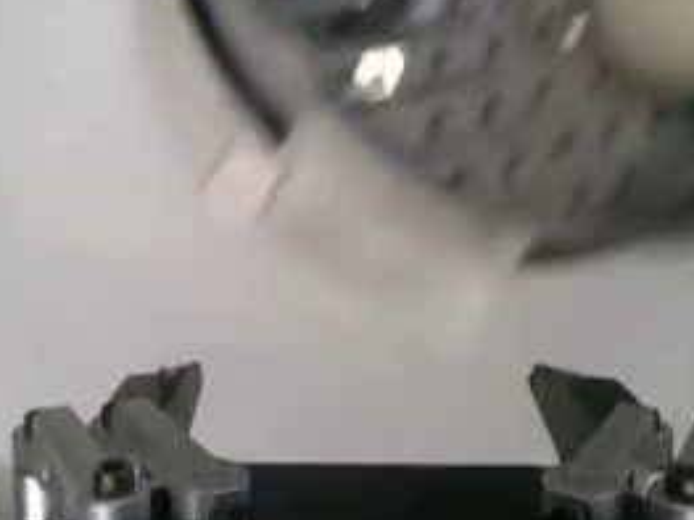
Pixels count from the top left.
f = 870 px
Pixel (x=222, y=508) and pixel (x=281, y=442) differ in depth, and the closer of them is pixel (x=222, y=508).
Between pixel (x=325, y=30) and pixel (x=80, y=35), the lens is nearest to pixel (x=325, y=30).
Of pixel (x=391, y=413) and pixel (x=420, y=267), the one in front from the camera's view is pixel (x=420, y=267).
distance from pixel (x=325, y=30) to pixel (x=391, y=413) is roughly 228 millimeters
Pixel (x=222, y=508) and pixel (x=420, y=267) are 136 millimeters apart.
